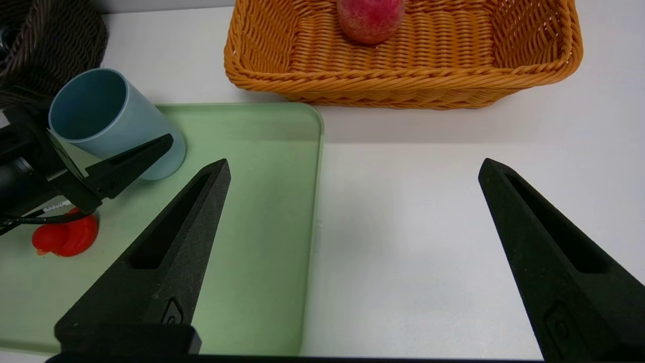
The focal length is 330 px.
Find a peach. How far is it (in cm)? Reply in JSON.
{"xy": [370, 18], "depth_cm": 32.3}
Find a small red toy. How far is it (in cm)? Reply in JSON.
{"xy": [66, 236], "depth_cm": 31.8}
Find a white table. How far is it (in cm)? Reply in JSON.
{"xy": [429, 227], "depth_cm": 30.6}
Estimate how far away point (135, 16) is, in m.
0.463
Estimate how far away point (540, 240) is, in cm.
7.7
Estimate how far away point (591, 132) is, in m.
0.319
